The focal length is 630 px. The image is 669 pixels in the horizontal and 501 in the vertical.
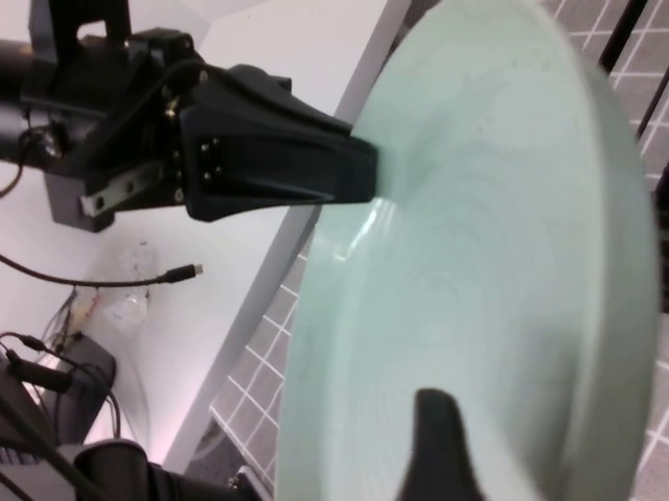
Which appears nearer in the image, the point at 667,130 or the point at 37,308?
the point at 667,130

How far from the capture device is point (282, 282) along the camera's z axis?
619 mm

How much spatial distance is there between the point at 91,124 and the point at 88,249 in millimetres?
871

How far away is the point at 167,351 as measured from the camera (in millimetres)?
723

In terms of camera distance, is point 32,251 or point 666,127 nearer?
point 666,127

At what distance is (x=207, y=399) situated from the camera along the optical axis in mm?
663

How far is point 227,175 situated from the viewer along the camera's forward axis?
0.215 metres

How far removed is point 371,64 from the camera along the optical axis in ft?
2.135

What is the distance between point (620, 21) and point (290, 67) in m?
0.408

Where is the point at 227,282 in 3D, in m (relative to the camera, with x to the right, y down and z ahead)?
(-0.107, 0.027, 0.683)

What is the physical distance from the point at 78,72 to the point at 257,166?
0.068m

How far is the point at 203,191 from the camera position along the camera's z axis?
0.213 m

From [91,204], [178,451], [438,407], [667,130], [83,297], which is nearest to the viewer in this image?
[438,407]

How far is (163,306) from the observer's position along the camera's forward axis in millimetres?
766

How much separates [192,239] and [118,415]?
0.732ft

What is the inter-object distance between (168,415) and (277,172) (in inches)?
20.37

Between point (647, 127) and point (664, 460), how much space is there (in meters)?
0.201

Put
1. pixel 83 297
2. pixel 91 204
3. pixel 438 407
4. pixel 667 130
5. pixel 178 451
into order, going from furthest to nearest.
1. pixel 83 297
2. pixel 178 451
3. pixel 667 130
4. pixel 91 204
5. pixel 438 407

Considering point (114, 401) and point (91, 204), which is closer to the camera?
point (91, 204)

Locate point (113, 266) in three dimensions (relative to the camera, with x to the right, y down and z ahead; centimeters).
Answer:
(-30.4, 1.3, 90.6)

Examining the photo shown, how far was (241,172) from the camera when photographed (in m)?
0.217

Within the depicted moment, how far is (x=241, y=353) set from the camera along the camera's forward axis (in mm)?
634

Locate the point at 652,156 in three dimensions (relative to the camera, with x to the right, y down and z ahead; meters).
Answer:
(0.200, -0.062, 0.388)
